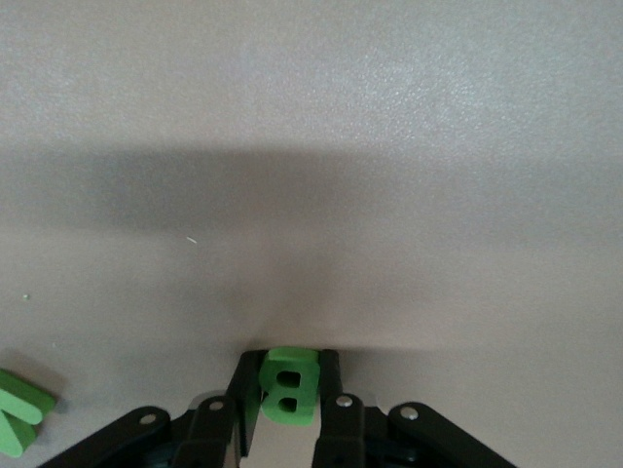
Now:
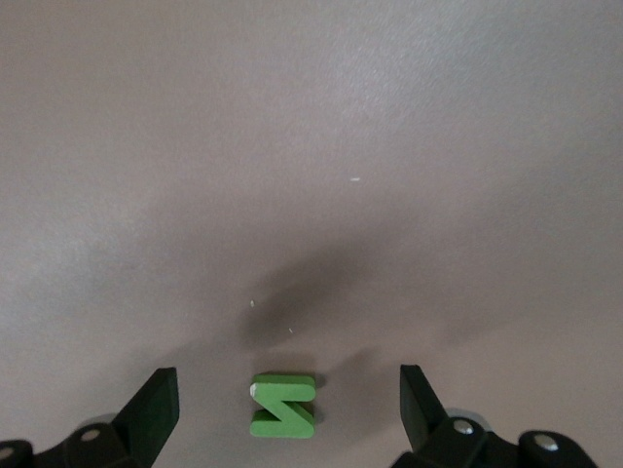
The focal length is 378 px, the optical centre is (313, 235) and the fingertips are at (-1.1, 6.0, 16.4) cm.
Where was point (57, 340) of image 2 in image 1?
out of view
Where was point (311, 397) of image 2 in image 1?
[34, 420]
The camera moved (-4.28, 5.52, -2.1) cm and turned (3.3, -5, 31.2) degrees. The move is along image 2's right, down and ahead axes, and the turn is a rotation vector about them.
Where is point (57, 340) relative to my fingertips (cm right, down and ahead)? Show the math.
Same point in image 1: out of view, so can't triangulate
Estimated depth ~ 18.2 cm
Right of the camera ~ -12.5 cm
Down from the camera ~ 5.1 cm
From the fingertips = (right, down, depth) - fingertips = (-12.5, 5.1, 18.2) - (-1.1, 6.0, 16.4) = (-11.4, -0.9, 1.8) cm
Is that point where the fingertips would close? no
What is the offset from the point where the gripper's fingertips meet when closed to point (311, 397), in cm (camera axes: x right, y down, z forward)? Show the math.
Same point in image 1: (34, 420)
Lens distortion: small
Corrected for the turn = (34, 420) rotated by (-3.3, 5, -31.2) degrees = (208, 548)
Shift in y = 548 - 397 = 151 px
Pixels from centre = 548 - 235 = 313 px
Depth = (focal length * move down - pixels from centre * move ahead) / shift = (378 * 5.52 - 313 * (-2.1)) / 151 = (2086.56 - (-657.3)) / 151 = 2743.86 / 151 = 18.2 cm
Right of the camera = (x - centre x) * depth / focal length = (311 - 313) * 18.2 / 378 = -0.1 cm
Down from the camera = (y - centre y) * depth / focal length = (397 - 235) * 18.2 / 378 = 7.8 cm
From the fingertips = (right, down, depth) - fingertips = (-0.1, 7.8, 18.2) - (-1.1, 6.0, 16.4) = (1.0, 1.8, 1.8) cm
Is that point where the fingertips would close? no
